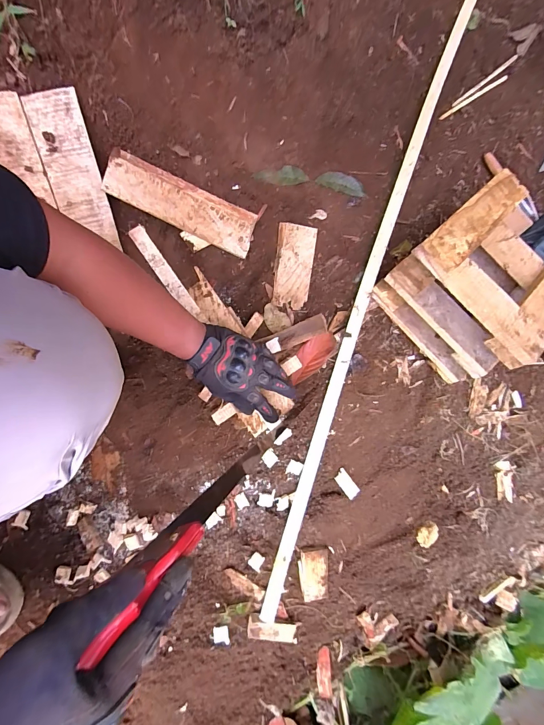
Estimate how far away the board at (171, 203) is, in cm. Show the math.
Edge pixels: (106, 168), (252, 238)
Real size ≈ 30.4 cm
Size in pixels = sqrt((252 - 106)^2 + (238 - 168)^2) = 162 px
Focal length ≈ 330 px
Distance from the camera = focal length * real size / size in pixels = 330 * 30.4 / 162 = 61.9 cm
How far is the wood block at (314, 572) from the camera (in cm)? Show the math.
Edge pixels: (312, 550), (312, 602)
Real size ≈ 9.7 cm
Size in pixels = 602 - 550 = 52 px
Distance from the camera = focal length * real size / size in pixels = 330 * 9.7 / 52 = 61.6 cm
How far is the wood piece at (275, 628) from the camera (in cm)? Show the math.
Edge pixels: (247, 626), (296, 632)
Real size ≈ 9.2 cm
Size in pixels = sqrt((296 - 247)^2 + (632 - 626)^2) = 49 px
Distance from the camera = focal length * real size / size in pixels = 330 * 9.2 / 49 = 62.0 cm
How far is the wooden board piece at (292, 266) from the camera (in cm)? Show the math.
Edge pixels: (298, 224), (287, 307)
Real size ≈ 16.8 cm
Size in pixels = sqrt((298 - 287)^2 + (307 - 224)^2) = 84 px
Distance from the camera = focal length * real size / size in pixels = 330 * 16.8 / 84 = 66.0 cm
